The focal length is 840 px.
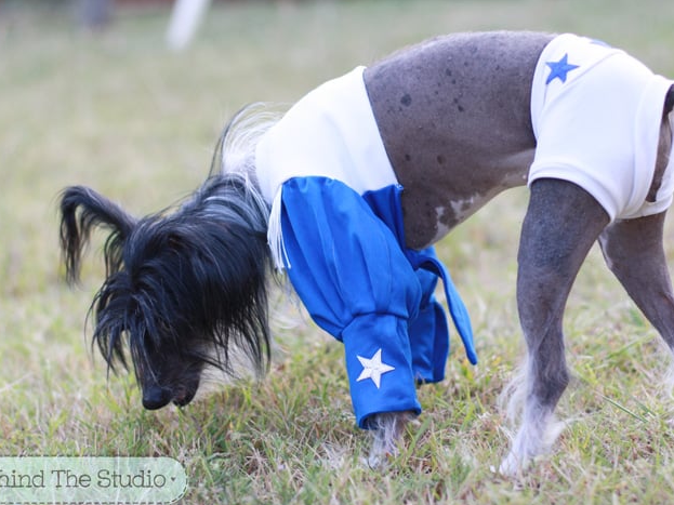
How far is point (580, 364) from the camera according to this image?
2672 mm

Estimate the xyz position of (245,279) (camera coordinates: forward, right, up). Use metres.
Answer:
(2.38, -0.26, -0.08)

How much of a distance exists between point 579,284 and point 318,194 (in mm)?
1712

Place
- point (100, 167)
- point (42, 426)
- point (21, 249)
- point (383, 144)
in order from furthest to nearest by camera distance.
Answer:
1. point (100, 167)
2. point (21, 249)
3. point (42, 426)
4. point (383, 144)

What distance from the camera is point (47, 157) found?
6.16 metres

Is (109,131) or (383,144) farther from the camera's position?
(109,131)

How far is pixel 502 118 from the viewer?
2.08 metres

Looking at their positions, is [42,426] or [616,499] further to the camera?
[42,426]

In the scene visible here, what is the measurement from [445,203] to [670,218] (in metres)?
2.11

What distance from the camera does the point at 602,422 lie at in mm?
2289

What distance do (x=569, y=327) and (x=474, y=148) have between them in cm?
112

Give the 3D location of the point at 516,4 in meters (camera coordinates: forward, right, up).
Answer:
(10.99, 2.37, 3.26)

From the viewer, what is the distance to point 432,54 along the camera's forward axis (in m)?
2.18

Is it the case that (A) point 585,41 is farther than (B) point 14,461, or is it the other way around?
(B) point 14,461

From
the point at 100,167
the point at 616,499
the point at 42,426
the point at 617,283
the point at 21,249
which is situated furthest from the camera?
the point at 100,167

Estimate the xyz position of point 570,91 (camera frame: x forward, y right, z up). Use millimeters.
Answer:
(1944, 545, 376)

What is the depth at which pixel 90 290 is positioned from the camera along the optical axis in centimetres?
410

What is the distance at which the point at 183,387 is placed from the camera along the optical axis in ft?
8.14

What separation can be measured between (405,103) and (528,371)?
756 mm

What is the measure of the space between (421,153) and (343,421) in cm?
85

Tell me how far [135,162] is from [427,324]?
3771mm

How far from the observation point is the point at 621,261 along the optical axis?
2270 millimetres

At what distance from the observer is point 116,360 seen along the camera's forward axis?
275cm
